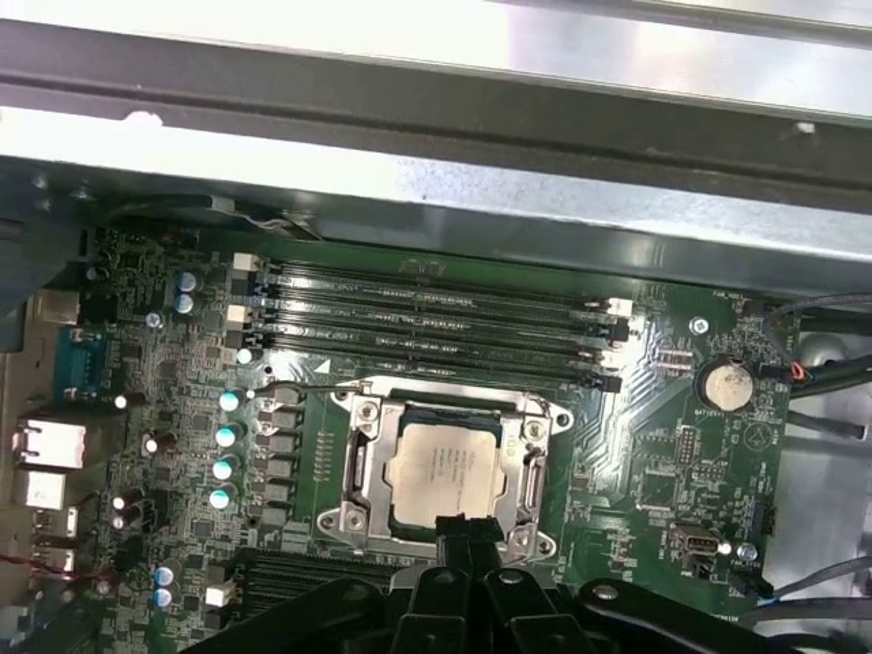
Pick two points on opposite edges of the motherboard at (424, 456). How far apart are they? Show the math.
Physical span ≈ 28.9 cm
Opposite edges: (112, 436), (776, 480)
Apparent span = √((776 - 112)² + (480 - 436)²) = 665 px
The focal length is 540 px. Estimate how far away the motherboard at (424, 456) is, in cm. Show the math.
Distance = focal length · physical span / apparent span = 540 · 28.9 / 665 = 23.5 cm
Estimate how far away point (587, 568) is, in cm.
23.7
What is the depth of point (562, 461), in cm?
23.4
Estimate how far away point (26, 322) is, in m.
0.201
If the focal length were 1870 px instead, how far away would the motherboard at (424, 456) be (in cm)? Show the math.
Distance = focal length · physical span / apparent span = 1870 · 28.9 / 665 = 81.3 cm
